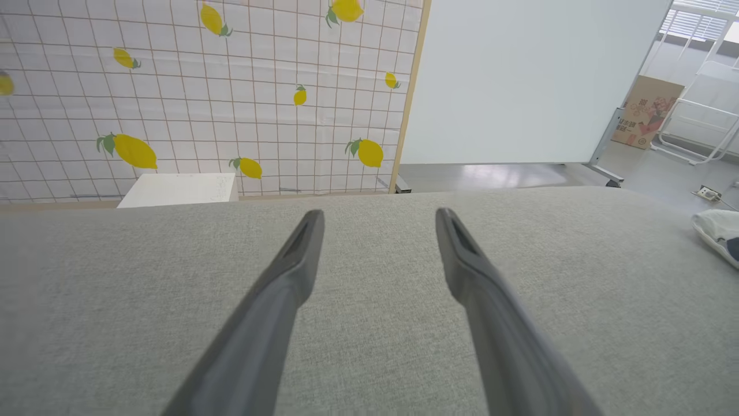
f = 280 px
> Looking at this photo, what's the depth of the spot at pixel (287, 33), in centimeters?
~60.4 cm
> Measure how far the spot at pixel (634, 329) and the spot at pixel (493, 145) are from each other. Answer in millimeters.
~1026 mm
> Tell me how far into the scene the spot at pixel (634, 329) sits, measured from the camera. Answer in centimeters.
~20.8 cm
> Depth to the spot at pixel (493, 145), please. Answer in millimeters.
~1137 mm
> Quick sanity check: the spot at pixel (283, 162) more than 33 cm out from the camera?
yes
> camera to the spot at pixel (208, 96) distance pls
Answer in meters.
~0.626 m
